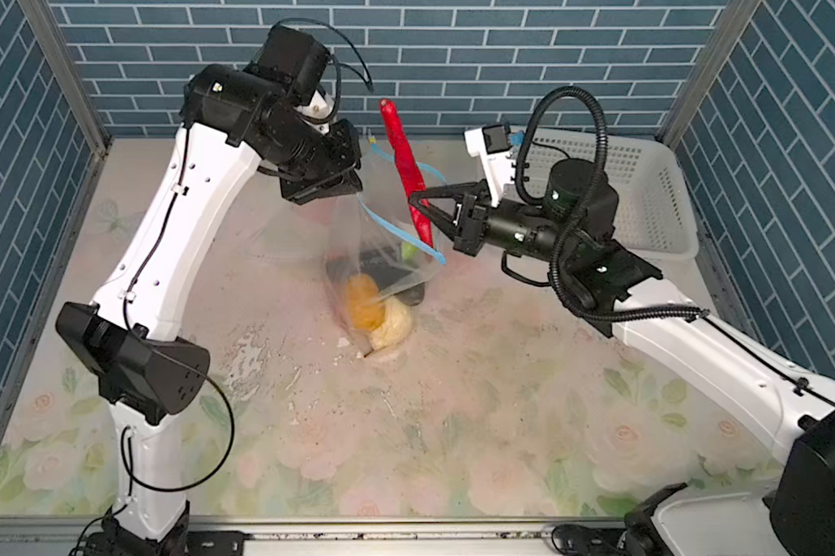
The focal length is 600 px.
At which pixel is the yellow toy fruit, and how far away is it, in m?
(363, 305), 0.862 m
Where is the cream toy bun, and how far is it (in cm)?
(396, 323), 90.2 cm
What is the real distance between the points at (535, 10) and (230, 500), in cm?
90.3
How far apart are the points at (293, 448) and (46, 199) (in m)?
0.633
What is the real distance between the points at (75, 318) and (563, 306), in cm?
44.9
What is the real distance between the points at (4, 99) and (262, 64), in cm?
59.3
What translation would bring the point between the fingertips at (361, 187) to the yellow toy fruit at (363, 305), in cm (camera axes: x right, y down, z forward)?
0.3, 17.0, 10.7
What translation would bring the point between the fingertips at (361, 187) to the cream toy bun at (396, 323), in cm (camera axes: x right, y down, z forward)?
5.2, 20.5, 14.7
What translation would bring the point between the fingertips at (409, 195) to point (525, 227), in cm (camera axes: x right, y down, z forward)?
12.4, 3.5, -6.6
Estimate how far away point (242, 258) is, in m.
1.051
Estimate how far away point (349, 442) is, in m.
0.855
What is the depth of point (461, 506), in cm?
80.3
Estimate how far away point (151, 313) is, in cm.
47.5
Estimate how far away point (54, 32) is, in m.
1.044
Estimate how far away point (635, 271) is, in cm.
60.3
